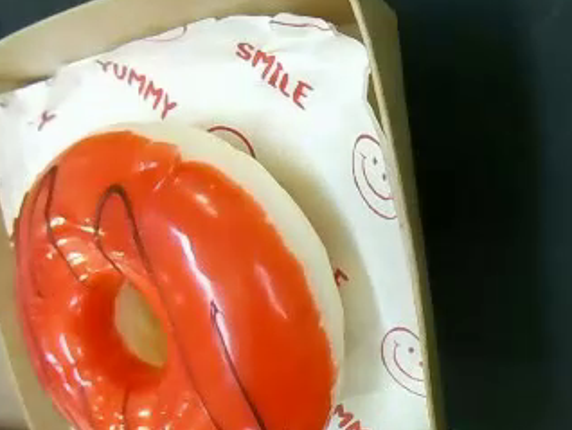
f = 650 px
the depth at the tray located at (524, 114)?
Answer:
16.1cm
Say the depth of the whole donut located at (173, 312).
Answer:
12.6cm
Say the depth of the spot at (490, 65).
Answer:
16.3cm
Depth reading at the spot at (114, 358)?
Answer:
14.9cm
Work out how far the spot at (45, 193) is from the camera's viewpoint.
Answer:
14.2cm
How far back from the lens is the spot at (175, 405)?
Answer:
13.3cm
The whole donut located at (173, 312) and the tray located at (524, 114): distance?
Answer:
10.1cm
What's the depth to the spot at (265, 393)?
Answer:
12.4cm
